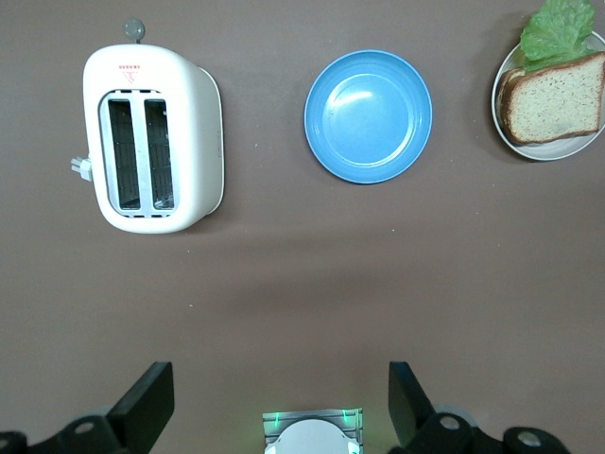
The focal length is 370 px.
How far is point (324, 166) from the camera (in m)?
0.583
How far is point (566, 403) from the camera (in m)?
0.727
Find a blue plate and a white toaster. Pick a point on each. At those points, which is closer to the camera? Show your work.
Blue plate: at (369, 109), depth: about 57.7 cm
White toaster: at (154, 165), depth: about 45.9 cm
Depths: 45.9 < 57.7
Closer to the camera: white toaster
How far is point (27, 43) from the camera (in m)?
0.550
